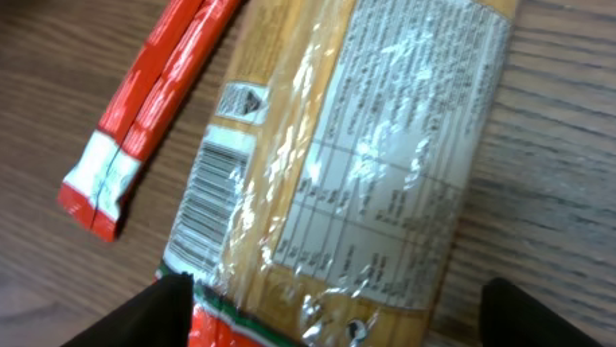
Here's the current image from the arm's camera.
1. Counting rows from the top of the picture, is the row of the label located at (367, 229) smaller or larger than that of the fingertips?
smaller
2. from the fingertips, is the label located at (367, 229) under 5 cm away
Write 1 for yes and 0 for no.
1
